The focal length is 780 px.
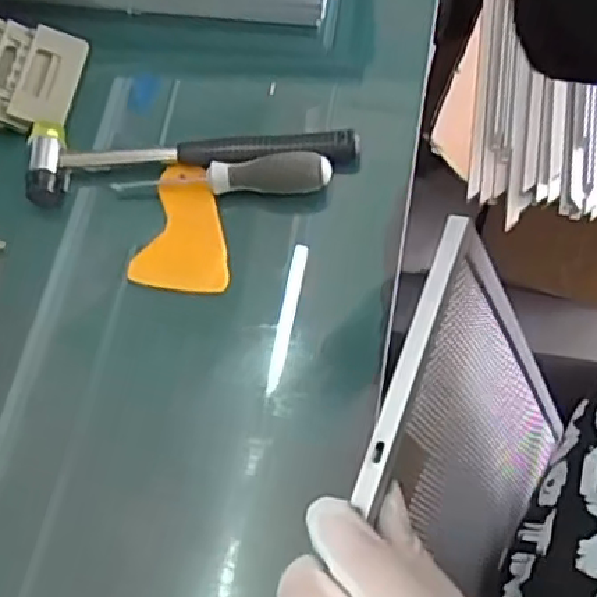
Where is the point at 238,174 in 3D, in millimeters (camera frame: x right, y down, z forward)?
(-43, -89, 562)

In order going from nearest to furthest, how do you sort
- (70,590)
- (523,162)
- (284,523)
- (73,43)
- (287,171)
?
(287,171) < (73,43) < (523,162) < (70,590) < (284,523)

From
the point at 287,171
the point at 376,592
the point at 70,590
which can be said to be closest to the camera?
the point at 376,592

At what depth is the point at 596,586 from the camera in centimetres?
29.0

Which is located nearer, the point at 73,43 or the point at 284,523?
the point at 73,43

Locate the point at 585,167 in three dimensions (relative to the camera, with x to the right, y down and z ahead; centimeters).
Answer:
(27.6, -12.6, 74.4)

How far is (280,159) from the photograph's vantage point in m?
0.559

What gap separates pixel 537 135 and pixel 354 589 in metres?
0.547

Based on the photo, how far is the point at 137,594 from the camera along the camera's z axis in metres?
1.034

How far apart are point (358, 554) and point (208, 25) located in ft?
1.612

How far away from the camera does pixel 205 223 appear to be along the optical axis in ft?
1.856

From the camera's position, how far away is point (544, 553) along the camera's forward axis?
1.014 ft

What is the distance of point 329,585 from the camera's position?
0.291m

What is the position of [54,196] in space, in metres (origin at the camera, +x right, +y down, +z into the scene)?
(-0.177, -0.074, 0.572)

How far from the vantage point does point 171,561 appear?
106.6 centimetres

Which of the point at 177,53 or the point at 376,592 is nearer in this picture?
the point at 376,592

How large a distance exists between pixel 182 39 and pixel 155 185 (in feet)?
0.538

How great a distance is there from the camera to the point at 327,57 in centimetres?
67.4

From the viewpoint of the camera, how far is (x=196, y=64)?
69.1 cm

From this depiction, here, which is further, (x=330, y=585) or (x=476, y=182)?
(x=476, y=182)

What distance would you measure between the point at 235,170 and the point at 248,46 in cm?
16.2

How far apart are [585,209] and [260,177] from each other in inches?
13.94

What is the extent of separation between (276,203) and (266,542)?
66.9 cm
